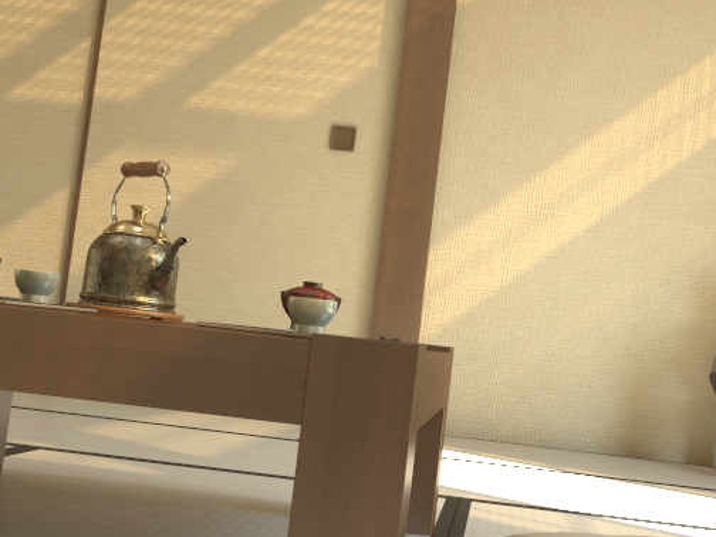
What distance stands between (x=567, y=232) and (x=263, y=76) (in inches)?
55.4

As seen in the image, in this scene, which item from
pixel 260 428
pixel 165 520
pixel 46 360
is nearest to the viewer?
pixel 46 360

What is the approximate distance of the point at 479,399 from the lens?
16.5 feet

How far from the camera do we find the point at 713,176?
4.97 metres

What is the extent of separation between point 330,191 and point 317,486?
12.1 ft

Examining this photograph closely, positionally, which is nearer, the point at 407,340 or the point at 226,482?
the point at 226,482

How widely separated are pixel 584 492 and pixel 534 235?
180cm

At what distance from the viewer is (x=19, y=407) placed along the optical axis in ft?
13.6

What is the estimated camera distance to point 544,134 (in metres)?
5.06

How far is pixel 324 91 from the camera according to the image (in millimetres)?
5181

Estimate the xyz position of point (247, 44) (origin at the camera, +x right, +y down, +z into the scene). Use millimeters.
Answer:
(-455, -928, 5231)

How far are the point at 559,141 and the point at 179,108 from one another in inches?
61.8

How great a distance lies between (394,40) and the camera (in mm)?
5159

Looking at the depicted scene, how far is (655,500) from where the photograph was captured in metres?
3.37

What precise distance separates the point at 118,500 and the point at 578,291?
2.96m

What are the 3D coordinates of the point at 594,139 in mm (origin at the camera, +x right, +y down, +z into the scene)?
(956, -519, 5032)

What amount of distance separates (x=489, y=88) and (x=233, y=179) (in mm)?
1112

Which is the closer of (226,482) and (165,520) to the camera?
(165,520)

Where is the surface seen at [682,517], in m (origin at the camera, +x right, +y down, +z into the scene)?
(0.79, 0.61, 3.05)

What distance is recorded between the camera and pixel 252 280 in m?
5.16

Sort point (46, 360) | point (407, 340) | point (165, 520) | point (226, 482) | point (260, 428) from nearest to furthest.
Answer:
point (46, 360), point (165, 520), point (226, 482), point (260, 428), point (407, 340)

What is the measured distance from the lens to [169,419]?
4.29 m

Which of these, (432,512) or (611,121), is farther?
(611,121)
